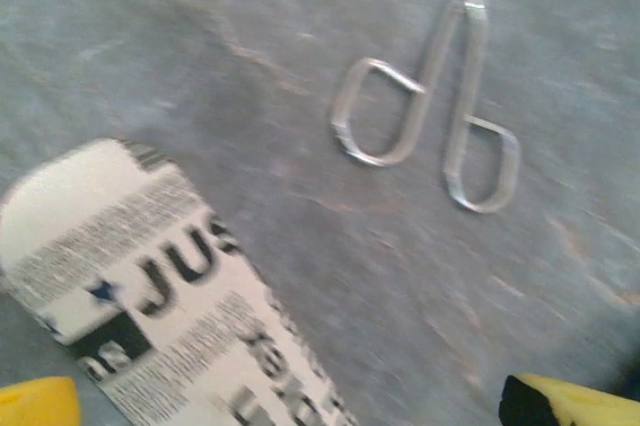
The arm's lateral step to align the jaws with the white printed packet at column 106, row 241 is 5.0 cm to the left.
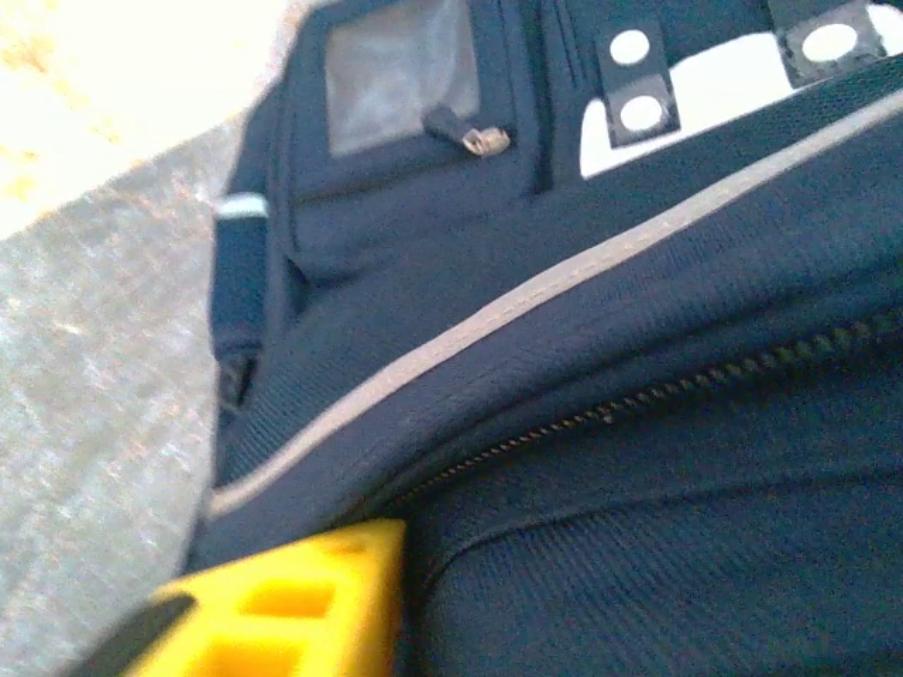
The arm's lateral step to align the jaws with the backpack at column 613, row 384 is 2.2 cm to the right.
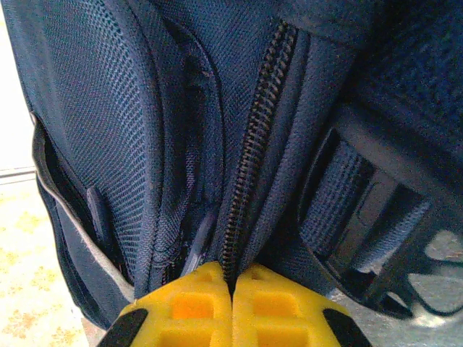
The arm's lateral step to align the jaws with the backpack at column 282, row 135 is 1.1 cm to the right.
